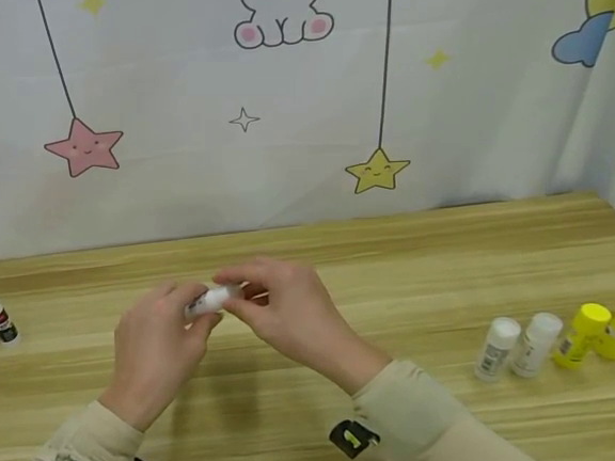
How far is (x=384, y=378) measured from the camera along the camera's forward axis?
440 millimetres

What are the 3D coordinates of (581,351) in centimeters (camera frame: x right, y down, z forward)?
(27.8, 13.9, 62.5)

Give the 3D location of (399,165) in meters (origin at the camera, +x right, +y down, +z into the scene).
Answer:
(0.127, -0.103, 0.780)

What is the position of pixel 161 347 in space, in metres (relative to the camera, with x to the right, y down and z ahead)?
(-0.128, 0.115, 0.450)

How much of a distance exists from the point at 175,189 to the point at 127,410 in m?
0.41

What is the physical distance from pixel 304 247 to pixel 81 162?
34.7 cm

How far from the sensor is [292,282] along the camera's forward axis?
474 mm

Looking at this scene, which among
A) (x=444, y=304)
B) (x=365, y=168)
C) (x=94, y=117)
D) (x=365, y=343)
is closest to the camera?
(x=365, y=343)

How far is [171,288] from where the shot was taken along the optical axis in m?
0.51

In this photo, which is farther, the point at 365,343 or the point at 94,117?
the point at 94,117

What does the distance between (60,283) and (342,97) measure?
0.50m

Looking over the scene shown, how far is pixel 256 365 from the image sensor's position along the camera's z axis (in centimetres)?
62.8

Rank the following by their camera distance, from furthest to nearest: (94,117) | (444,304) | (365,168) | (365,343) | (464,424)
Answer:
1. (365,168)
2. (444,304)
3. (94,117)
4. (365,343)
5. (464,424)

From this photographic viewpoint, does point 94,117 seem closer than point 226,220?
Yes

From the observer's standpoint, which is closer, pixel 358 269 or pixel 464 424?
pixel 464 424

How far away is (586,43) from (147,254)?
26.08 inches

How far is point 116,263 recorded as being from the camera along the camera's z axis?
0.77 metres

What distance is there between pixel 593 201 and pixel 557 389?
0.39 metres

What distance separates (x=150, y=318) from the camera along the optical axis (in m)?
0.46

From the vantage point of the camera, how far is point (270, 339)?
0.47m

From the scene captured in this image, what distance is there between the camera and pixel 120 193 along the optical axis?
735 millimetres

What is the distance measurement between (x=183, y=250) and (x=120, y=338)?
32.9 cm

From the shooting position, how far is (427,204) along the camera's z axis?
2.817ft
